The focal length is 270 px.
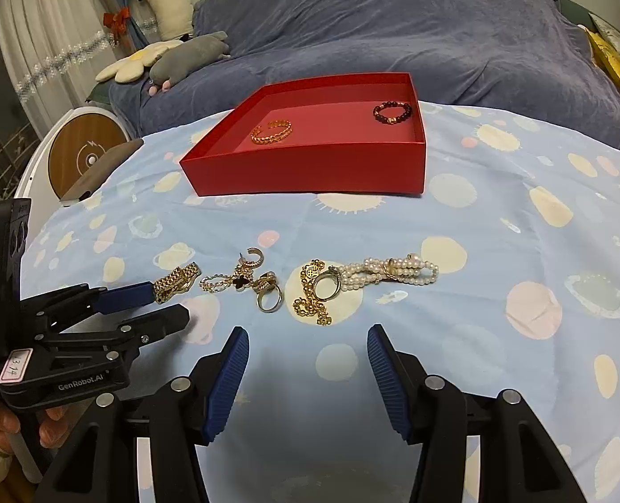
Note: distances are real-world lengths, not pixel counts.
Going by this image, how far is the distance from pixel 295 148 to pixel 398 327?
0.157m

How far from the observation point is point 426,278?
0.557 ft

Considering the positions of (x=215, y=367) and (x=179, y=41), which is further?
(x=179, y=41)

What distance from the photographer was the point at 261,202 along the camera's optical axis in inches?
10.06

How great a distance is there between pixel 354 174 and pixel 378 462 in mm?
205

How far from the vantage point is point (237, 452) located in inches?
4.65

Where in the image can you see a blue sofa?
(395,29)

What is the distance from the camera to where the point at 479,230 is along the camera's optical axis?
7.30 inches

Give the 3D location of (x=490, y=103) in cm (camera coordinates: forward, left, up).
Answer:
(59.1, -53.6, 44.2)

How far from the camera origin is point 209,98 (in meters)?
0.864

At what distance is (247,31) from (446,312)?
5.108ft

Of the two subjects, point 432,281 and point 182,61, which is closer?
point 432,281

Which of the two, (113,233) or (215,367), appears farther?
(113,233)

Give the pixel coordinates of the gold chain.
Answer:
(313, 304)

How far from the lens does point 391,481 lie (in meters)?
0.096

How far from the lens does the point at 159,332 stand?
144mm

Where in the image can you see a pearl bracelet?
[389, 271]

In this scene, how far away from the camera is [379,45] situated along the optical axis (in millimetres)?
700

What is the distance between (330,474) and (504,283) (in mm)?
161

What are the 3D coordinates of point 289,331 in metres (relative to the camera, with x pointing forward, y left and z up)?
(0.165, 0.013, -0.050)
